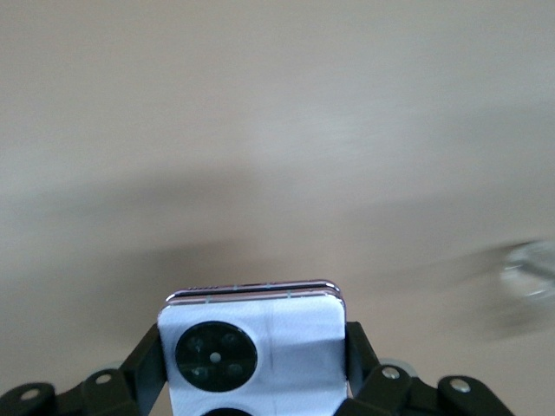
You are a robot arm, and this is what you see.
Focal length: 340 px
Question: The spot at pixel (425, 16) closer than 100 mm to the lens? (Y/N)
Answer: N

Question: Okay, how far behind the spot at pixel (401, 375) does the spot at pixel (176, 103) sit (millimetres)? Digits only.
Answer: 190

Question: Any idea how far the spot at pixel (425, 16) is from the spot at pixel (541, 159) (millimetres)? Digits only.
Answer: 177

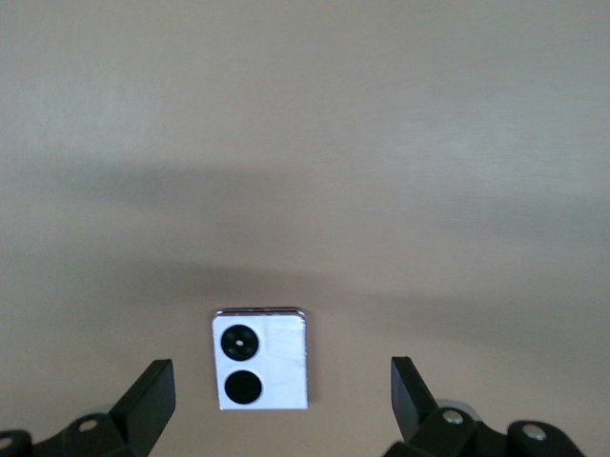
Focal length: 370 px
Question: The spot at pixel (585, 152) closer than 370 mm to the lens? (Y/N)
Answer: Y

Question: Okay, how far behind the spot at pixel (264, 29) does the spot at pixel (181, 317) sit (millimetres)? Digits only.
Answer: 42

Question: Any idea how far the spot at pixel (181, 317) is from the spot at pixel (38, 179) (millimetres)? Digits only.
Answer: 161

